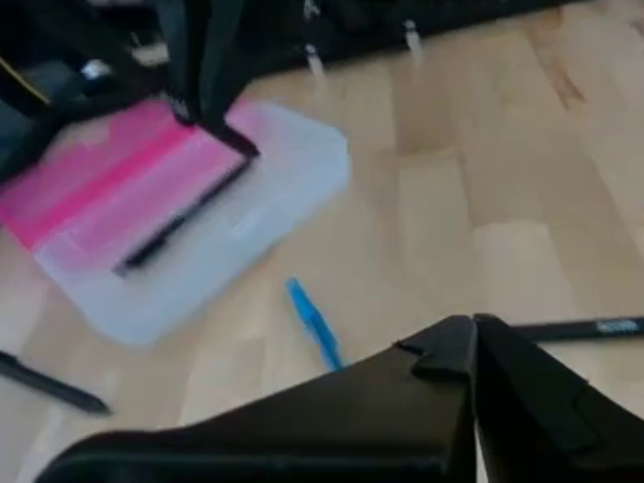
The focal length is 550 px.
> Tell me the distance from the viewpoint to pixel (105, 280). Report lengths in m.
about 0.435 metres
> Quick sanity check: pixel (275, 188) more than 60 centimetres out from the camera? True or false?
false
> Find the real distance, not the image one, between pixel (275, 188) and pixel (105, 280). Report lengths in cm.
about 14.2 centimetres
